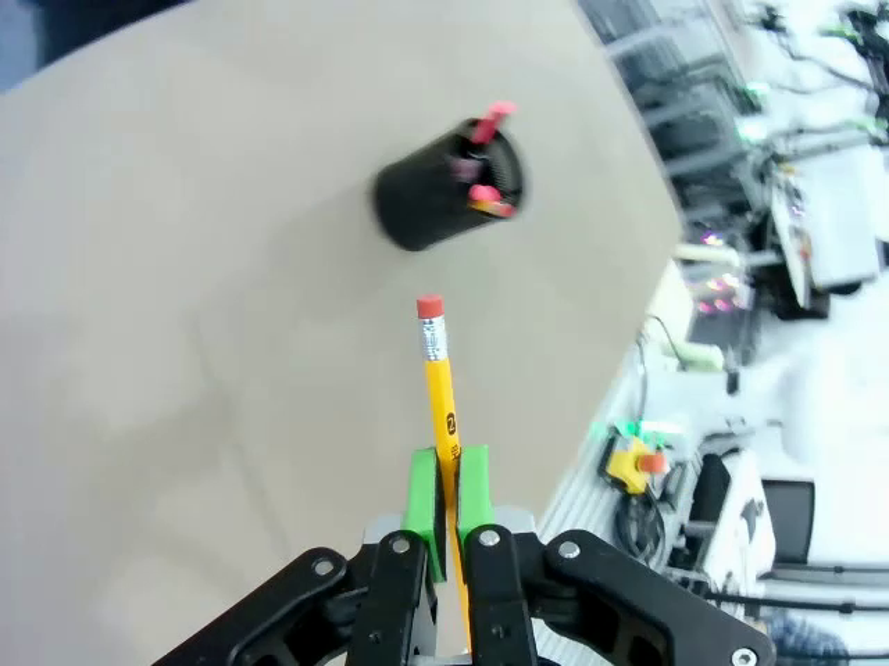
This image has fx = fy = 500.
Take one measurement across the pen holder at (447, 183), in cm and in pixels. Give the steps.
Real size ≈ 12.6 cm
Edge pixels: (380, 223), (515, 155)
Apparent size = sqrt((515 - 380)^2 + (223 - 155)^2) = 151 px
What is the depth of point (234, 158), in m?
0.33
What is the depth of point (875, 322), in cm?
262.8
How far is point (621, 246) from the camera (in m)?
0.68
